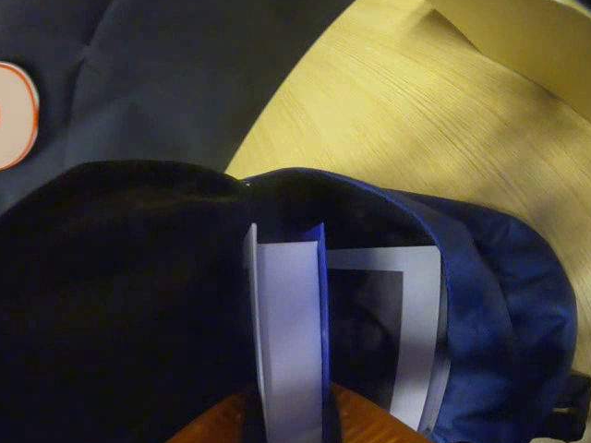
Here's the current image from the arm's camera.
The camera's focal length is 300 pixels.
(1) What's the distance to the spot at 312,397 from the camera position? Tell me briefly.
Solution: The estimated depth of the spot at 312,397 from the camera is 111mm.
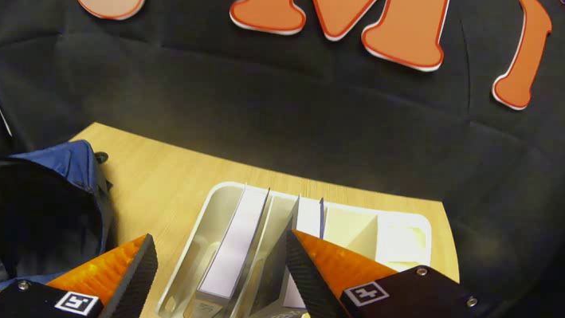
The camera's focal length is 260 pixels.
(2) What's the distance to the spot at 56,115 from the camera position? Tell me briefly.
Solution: The estimated depth of the spot at 56,115 from the camera is 502mm.
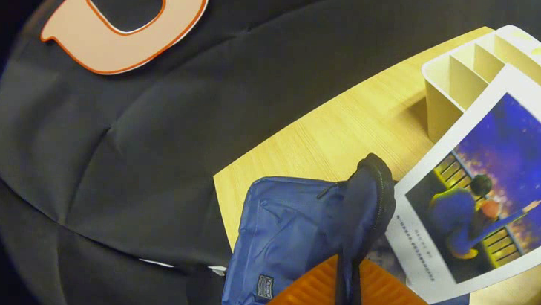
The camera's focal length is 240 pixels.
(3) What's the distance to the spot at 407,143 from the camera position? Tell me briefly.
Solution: The estimated depth of the spot at 407,143 from the camera is 448mm.
